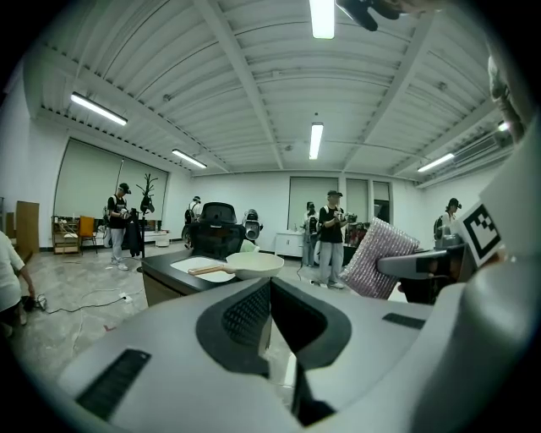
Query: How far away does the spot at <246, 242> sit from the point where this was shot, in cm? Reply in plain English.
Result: The distance from the camera to the spot at <246, 242> is 147 centimeters.
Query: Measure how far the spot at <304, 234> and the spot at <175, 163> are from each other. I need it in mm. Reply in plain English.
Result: The vector from the spot at <304, 234> to the spot at <175, 163> has a length of 5046 millimeters.
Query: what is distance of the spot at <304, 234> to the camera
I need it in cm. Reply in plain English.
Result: Relative to the camera, the spot at <304, 234> sits at a depth of 325 centimeters.
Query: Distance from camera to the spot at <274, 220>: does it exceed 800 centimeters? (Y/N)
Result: N
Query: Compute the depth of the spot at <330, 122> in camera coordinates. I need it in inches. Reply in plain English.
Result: In camera coordinates, the spot at <330, 122> has a depth of 74 inches.
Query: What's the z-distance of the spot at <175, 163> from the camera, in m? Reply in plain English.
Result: In camera coordinates, the spot at <175, 163> has a depth of 3.87 meters.
